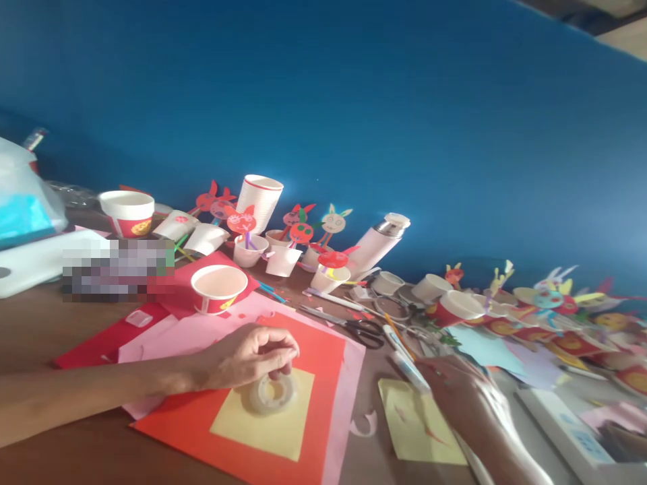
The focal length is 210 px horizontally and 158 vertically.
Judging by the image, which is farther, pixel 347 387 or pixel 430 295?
pixel 430 295

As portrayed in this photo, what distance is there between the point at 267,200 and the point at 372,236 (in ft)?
0.73

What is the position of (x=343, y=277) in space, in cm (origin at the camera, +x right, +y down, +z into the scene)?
(3.8, 9.3, 43.4)

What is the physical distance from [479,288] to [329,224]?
1.571ft

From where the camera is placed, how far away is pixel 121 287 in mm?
304

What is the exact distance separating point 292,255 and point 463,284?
481 millimetres

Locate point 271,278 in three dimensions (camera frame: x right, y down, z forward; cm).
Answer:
(-11.3, 10.2, 43.9)

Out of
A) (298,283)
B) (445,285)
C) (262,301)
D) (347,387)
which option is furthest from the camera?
(445,285)

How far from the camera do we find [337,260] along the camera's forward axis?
1.275ft

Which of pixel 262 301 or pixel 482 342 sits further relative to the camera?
pixel 482 342

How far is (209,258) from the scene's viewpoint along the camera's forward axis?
38.8 cm

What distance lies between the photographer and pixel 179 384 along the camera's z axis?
16.8 centimetres

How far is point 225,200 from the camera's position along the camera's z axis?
0.44m

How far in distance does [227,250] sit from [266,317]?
0.647ft

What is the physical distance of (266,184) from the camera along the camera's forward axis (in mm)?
387

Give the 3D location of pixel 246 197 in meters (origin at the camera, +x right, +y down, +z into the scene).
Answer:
(-0.146, -0.111, 0.380)

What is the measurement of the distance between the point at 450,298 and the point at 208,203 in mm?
576

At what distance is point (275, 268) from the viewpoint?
0.42 metres

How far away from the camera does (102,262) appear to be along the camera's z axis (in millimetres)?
280

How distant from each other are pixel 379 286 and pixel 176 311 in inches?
16.62

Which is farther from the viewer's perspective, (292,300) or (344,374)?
(292,300)

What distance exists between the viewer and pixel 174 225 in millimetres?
384

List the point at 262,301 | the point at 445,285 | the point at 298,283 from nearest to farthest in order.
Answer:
the point at 262,301 < the point at 298,283 < the point at 445,285
